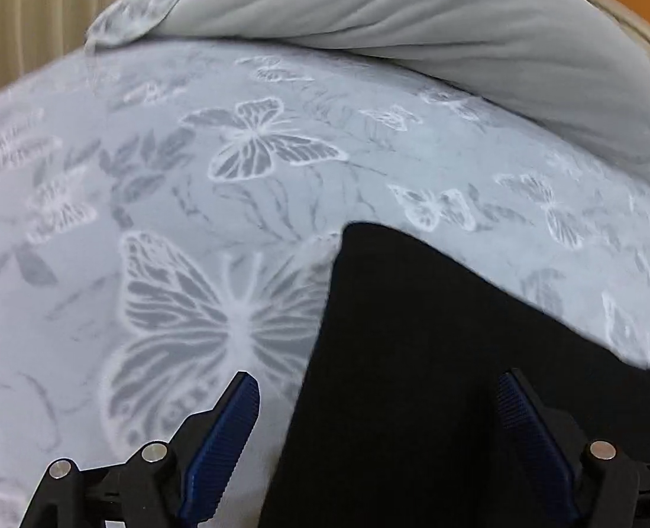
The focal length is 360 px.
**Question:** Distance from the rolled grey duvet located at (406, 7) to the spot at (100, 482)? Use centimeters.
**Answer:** Roughly 57.5 cm in a straight line.

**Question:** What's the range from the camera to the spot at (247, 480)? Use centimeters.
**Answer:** About 12.3 cm.

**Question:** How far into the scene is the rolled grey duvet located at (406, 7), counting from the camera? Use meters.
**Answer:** I'd say 0.424 m.

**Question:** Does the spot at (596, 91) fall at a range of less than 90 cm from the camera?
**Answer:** Yes

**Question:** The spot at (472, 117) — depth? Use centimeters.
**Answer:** Depth: 44.4 cm.

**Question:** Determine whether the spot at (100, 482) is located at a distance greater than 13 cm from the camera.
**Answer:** No

